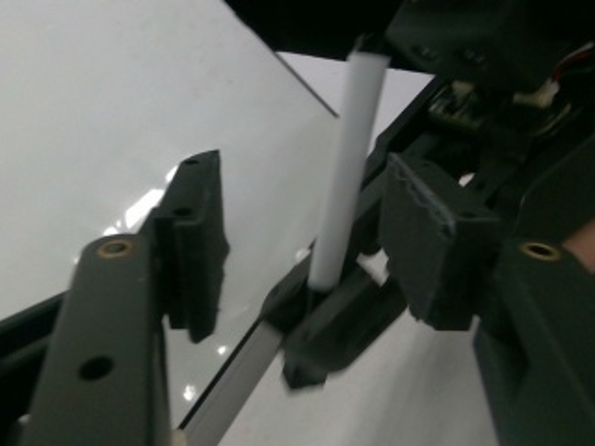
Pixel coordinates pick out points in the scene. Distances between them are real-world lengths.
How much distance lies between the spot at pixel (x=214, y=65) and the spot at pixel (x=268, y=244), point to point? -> Around 13 cm.
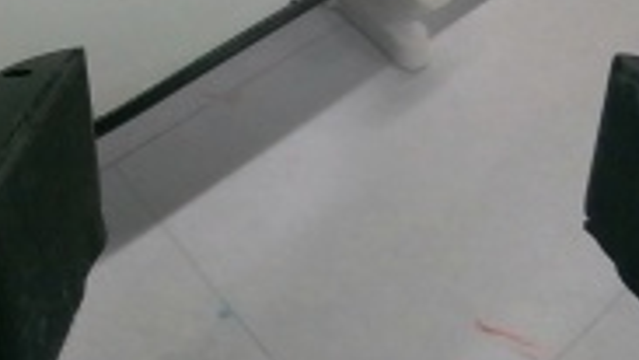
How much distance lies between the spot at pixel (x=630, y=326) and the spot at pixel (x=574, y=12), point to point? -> Around 9 cm.
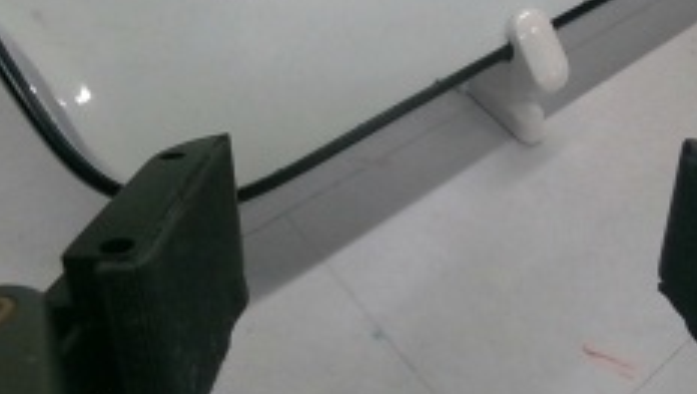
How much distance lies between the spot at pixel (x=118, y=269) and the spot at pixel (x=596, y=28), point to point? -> Around 20 cm.
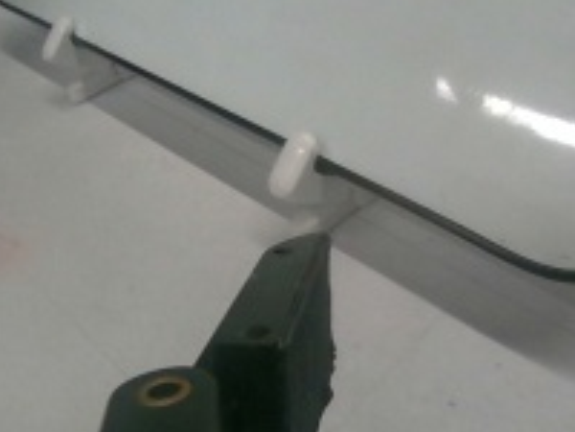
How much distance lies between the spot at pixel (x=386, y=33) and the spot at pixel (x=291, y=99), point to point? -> Around 4 cm.
